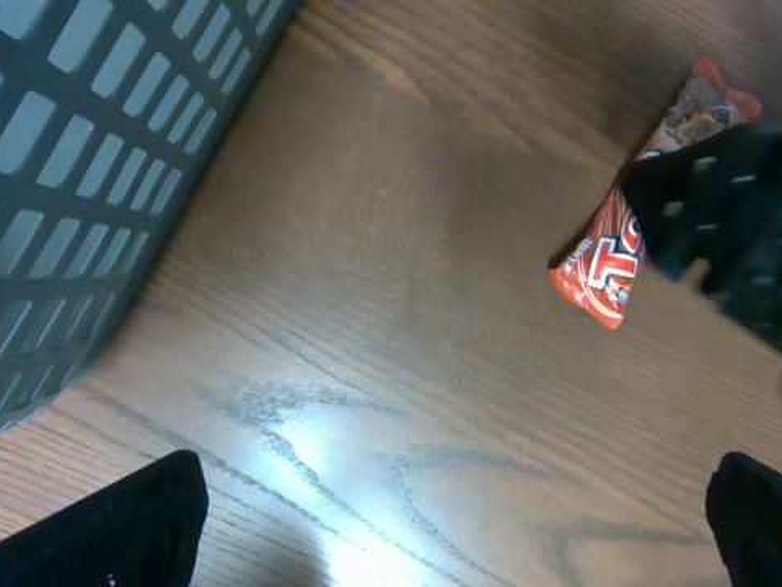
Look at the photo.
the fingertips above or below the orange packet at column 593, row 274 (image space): below
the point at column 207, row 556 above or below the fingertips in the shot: below
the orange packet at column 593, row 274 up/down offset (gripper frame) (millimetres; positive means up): -58
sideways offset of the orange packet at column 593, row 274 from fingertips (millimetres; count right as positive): +84
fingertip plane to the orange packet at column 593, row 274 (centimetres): 22.2
